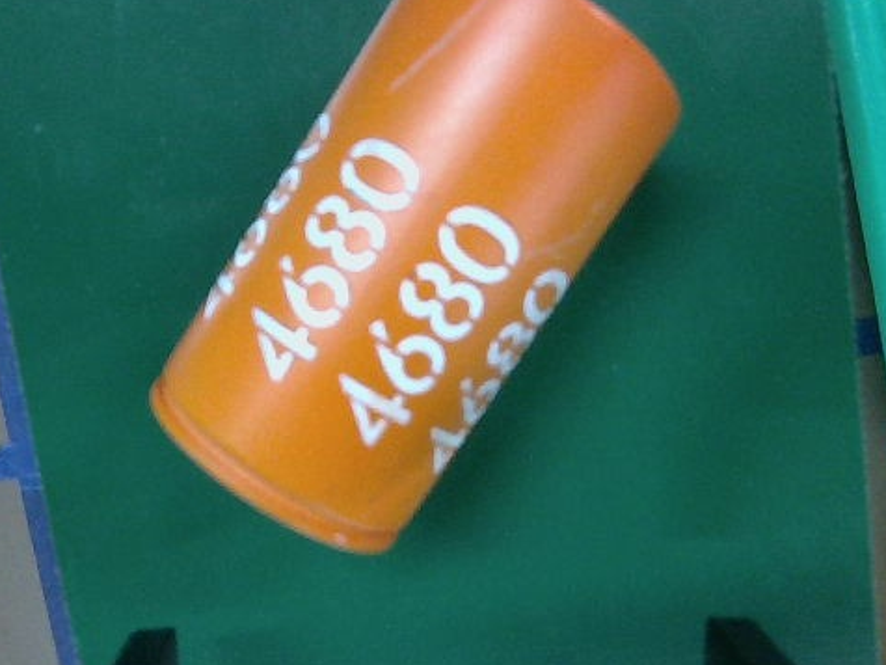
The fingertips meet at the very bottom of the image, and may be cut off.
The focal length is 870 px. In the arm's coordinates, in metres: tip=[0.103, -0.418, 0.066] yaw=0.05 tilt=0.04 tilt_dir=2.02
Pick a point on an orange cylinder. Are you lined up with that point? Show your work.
Orange cylinder: at (499, 116)
Where the gripper would land: (436, 643)
Offset right in the picture ≈ 0.007 m
Offset up in the picture ≈ 0.089 m
Picture right, in the arm's axes = (cos(yaw), sin(yaw)) = (cos(0.05), sin(0.05)) = (0.999, 0.050)
Picture up, in the arm's axes = (-sin(yaw), cos(yaw)) = (-0.050, 0.999)
Move = offset right · picture right + offset up · picture up = 0.007 · (0.999, 0.050) + 0.089 · (-0.050, 0.999) = (0.003, 0.089) m
Goal = tip + move = (0.103, -0.418) + (0.003, 0.089) = (0.106, -0.329) m
Length of the move = √(0.003² + 0.089²) = 0.089 m
Lined up (within 0.02 m)? 0.089 ≥ 0.02, so no
